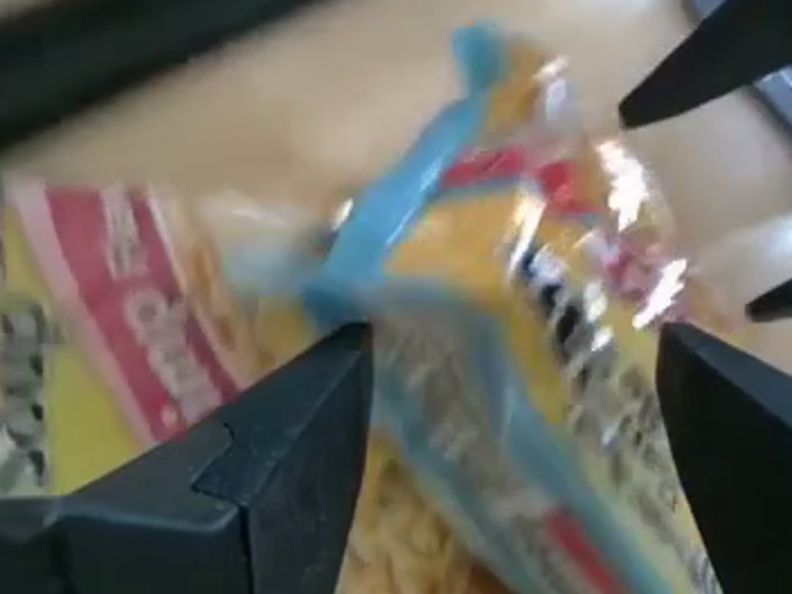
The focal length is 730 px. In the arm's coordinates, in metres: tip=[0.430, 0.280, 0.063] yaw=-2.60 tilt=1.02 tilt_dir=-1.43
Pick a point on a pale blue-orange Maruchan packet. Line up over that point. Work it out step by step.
Pale blue-orange Maruchan packet: at (507, 268)
Where the gripper would land: (509, 352)
Offset right in the picture ~ -0.002 m
Offset up in the picture ~ 0.013 m
Picture right, in the arm's axes = (cos(yaw), sin(yaw)) = (cos(-2.60), sin(-2.60)) = (-0.857, -0.516)
Picture up, in the arm's axes = (-sin(yaw), cos(yaw)) = (0.516, -0.857)
Move = offset right * picture right + offset up * picture up = -0.002 * (-0.857, -0.516) + 0.013 * (0.516, -0.857) = (0.008, -0.010) m
Target = tip + move = (0.430, 0.280) + (0.008, -0.010) = (0.438, 0.270) m
Distance to move = sqrt(0.008**2 + (-0.010)**2) = 0.013 m
Lined up before the move (within 0.02 m)? 0.013 < 0.02, so yes
